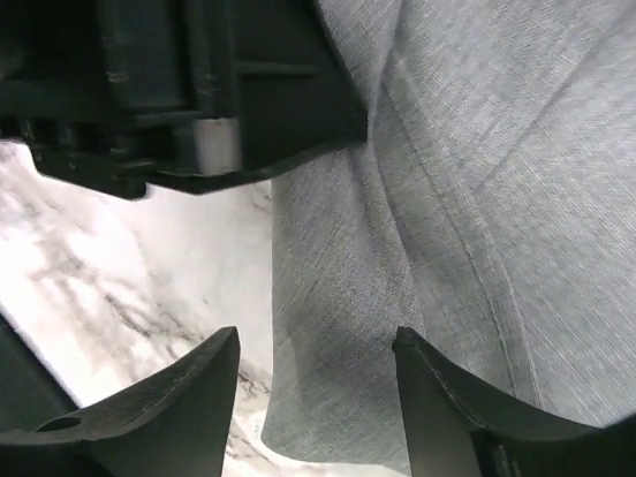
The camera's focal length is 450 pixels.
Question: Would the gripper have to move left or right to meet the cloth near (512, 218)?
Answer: right

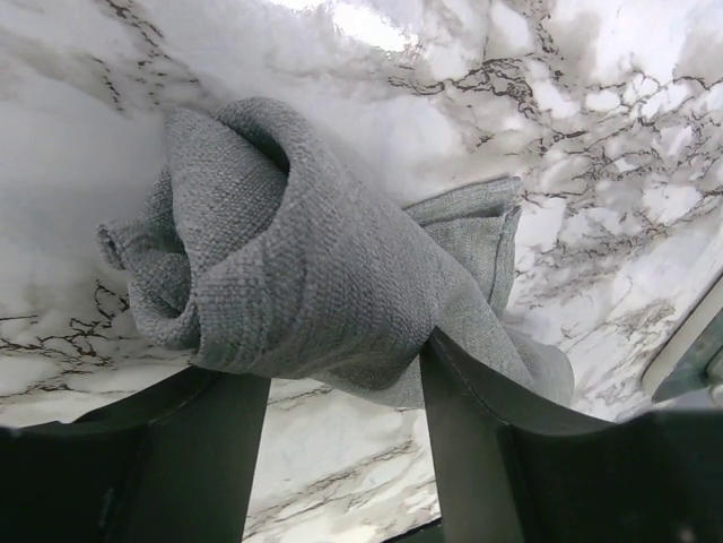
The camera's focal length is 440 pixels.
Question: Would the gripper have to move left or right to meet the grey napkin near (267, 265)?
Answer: left

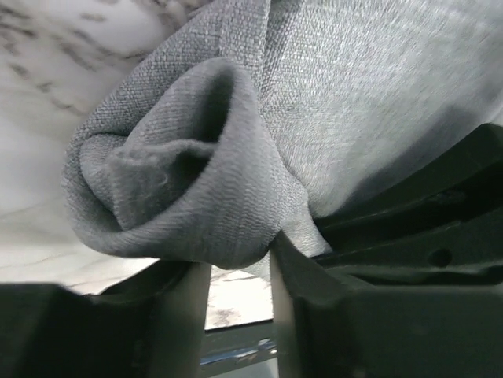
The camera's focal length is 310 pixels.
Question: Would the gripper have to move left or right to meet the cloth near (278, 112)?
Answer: right

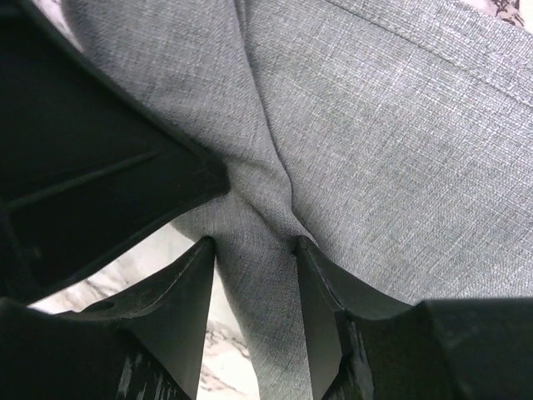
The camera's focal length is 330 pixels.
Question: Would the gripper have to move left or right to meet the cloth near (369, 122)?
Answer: right

